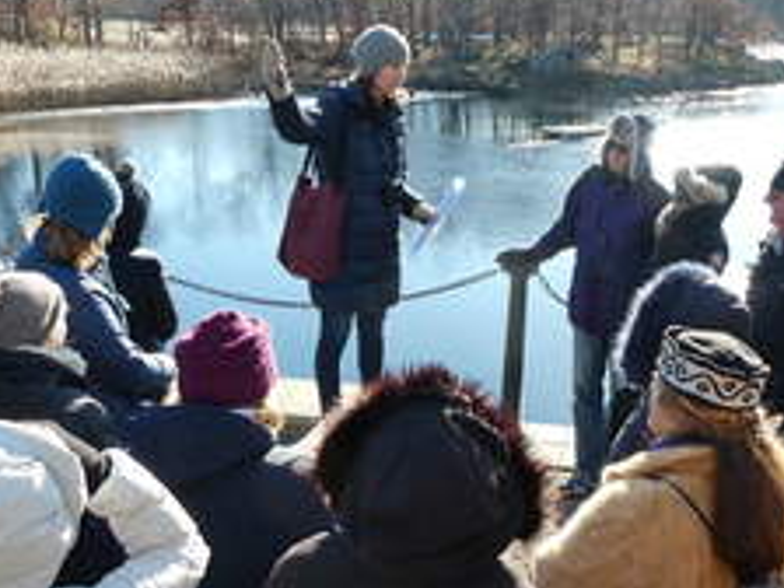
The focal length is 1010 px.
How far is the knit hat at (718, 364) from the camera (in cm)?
182.0
